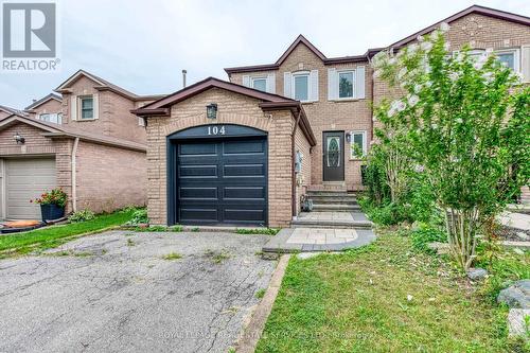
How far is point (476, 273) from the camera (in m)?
3.186
